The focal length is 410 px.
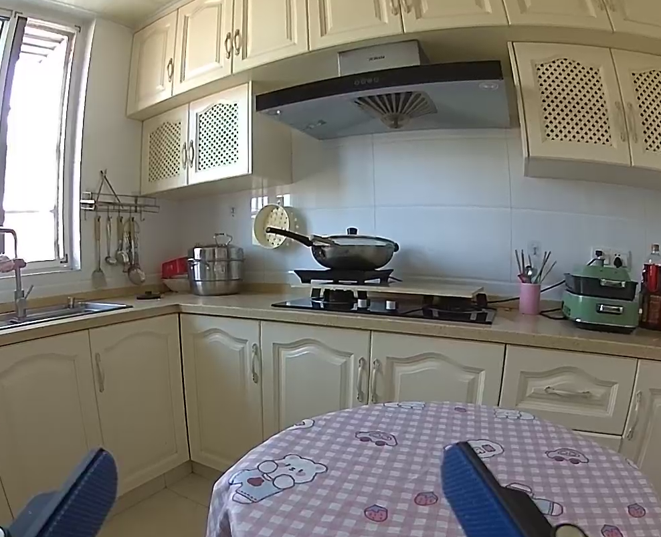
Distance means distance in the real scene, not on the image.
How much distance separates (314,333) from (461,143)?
103.4 centimetres

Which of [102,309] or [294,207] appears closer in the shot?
[102,309]

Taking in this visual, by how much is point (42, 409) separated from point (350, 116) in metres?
1.560

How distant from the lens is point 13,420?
908 millimetres

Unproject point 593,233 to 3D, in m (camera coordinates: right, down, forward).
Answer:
(1.063, -0.182, 1.422)

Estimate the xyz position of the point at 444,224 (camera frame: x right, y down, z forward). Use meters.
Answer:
(0.483, -0.195, 1.702)

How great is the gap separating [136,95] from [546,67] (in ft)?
6.322

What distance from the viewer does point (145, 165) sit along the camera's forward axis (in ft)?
6.751

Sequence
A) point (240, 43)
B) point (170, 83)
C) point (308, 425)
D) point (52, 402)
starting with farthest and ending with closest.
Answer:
point (170, 83)
point (240, 43)
point (52, 402)
point (308, 425)

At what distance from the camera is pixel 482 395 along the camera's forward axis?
1093 millimetres

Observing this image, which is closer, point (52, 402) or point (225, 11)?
point (52, 402)

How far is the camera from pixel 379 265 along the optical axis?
156.3cm

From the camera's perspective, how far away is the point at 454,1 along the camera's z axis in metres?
1.198

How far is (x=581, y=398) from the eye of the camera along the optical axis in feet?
3.150

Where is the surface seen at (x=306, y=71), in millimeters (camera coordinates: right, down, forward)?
(-80, -852, 1628)

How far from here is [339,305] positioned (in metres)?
1.473

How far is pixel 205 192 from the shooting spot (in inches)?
83.67

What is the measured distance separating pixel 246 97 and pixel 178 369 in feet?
4.065

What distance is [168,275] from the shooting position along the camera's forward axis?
83.19 inches

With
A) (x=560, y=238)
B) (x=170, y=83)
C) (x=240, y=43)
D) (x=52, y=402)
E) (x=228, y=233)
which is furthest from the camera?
(x=228, y=233)

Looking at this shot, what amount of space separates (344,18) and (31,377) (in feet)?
5.480

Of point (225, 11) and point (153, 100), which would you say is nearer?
point (225, 11)

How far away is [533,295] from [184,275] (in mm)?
1643
